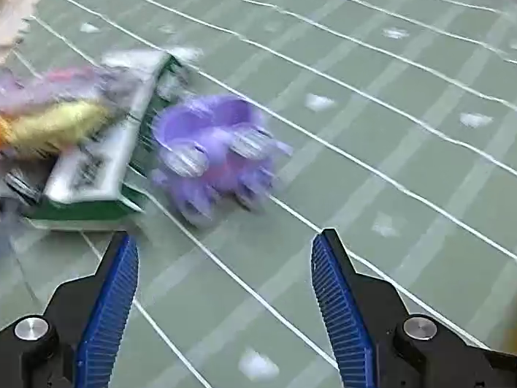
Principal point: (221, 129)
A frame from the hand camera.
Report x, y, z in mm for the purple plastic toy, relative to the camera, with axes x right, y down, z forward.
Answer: (-4, 11, 239)
